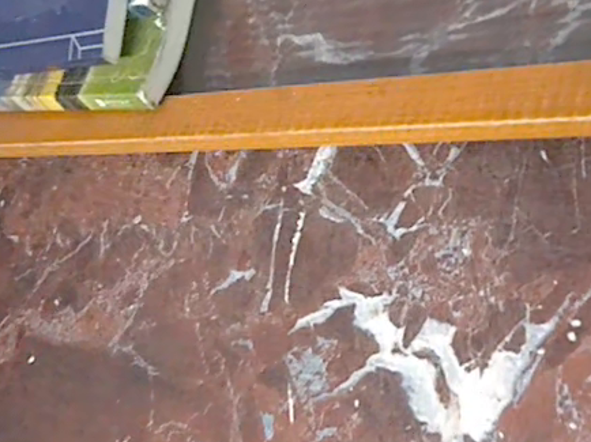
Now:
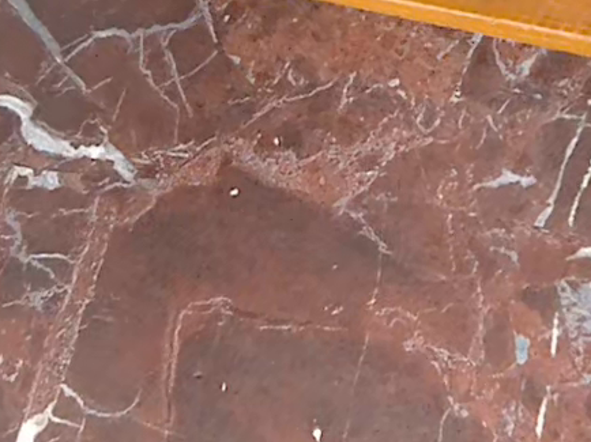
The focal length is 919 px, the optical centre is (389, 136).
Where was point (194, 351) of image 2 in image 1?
out of view
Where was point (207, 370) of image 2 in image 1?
out of view
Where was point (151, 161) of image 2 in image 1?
out of view
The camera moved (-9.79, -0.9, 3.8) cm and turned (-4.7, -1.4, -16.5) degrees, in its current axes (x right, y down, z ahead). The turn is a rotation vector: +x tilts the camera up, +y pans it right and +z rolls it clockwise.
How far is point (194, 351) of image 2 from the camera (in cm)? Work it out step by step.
Same point in image 1: out of view, so can't triangulate
Depth ≈ 35.0 cm
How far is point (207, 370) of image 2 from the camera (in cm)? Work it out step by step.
Same point in image 1: out of view, so can't triangulate
Depth ≈ 34.5 cm
